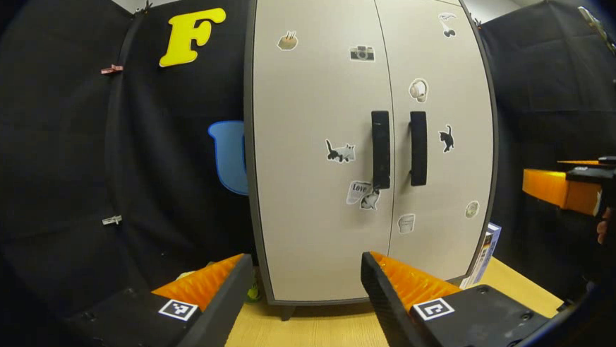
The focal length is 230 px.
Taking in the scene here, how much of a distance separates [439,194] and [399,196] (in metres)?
0.094

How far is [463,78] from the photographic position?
35.3 cm

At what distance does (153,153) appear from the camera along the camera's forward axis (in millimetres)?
720

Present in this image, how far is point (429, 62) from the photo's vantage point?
35.1cm

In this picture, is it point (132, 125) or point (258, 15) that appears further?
point (132, 125)

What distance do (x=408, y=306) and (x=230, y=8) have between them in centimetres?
107.3

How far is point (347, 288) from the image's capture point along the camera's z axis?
454 millimetres

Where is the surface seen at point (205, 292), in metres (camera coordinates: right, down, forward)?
(-0.053, 0.073, 0.095)

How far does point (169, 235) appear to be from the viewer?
0.804 m

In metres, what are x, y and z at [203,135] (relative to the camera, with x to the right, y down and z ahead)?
(-0.378, -0.149, 0.743)

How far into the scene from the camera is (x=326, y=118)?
376 millimetres

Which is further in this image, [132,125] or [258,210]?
[132,125]

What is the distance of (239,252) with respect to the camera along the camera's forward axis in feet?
2.750

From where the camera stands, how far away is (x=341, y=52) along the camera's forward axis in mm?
354

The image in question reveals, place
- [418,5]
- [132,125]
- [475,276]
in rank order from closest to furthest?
[418,5] < [475,276] < [132,125]

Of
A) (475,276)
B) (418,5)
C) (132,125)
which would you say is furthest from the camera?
(132,125)

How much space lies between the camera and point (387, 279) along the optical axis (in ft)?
0.364

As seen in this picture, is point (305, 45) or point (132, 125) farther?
point (132, 125)

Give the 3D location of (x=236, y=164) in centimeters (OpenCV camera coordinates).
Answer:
(-25.6, -3.3, 77.3)

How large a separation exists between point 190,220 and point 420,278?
88.4 centimetres

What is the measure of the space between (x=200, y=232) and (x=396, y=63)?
2.979 feet

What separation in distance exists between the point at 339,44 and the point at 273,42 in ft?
0.410

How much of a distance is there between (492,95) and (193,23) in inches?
41.81
